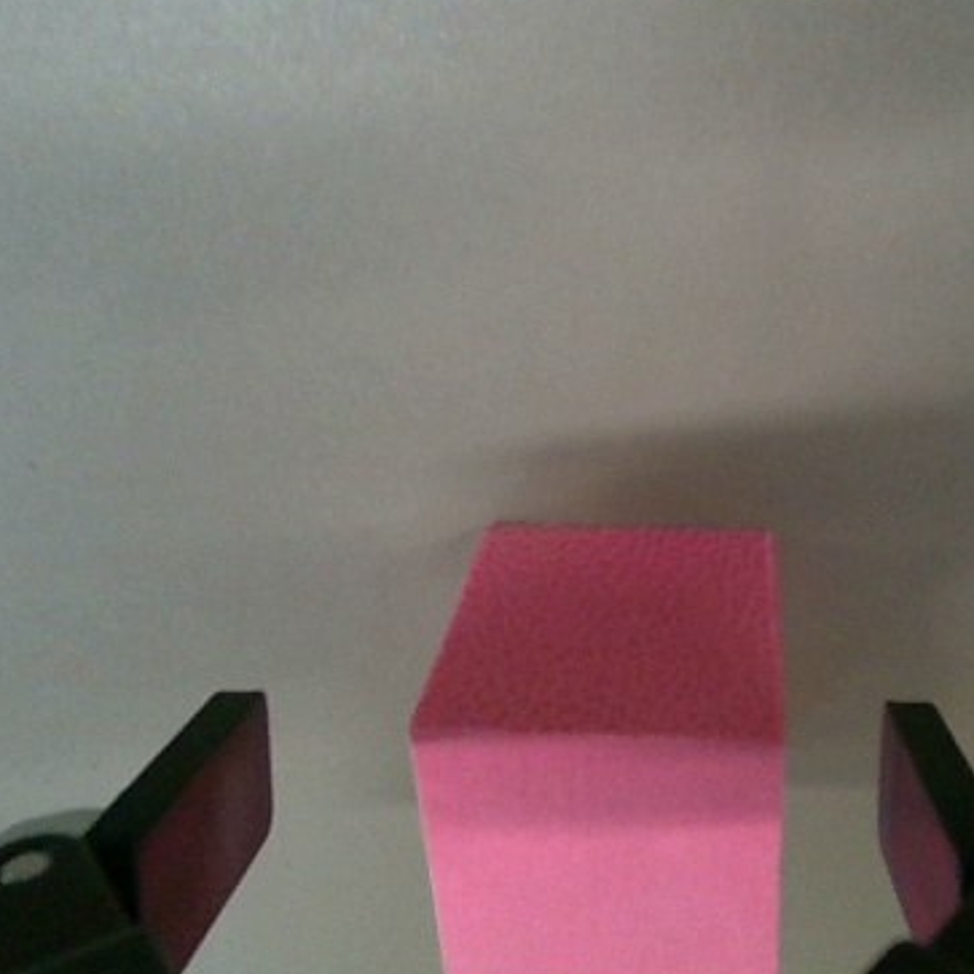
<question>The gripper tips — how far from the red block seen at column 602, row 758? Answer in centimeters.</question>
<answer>0.4</answer>
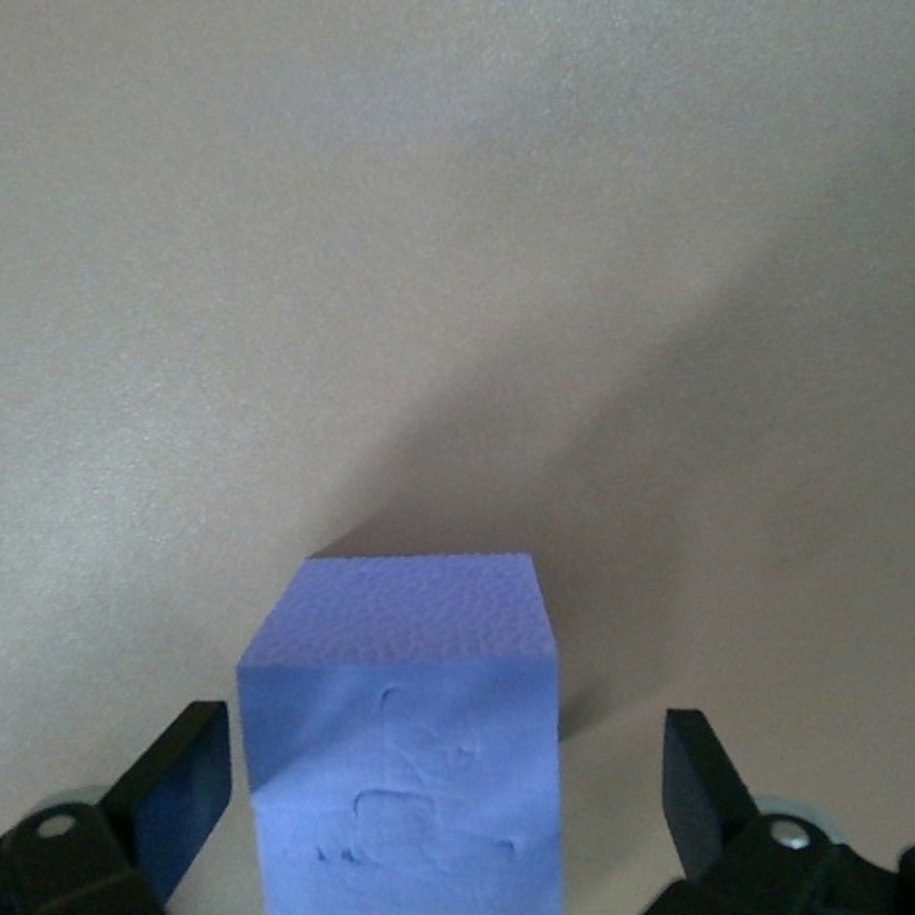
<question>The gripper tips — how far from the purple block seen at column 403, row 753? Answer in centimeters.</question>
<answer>3.1</answer>
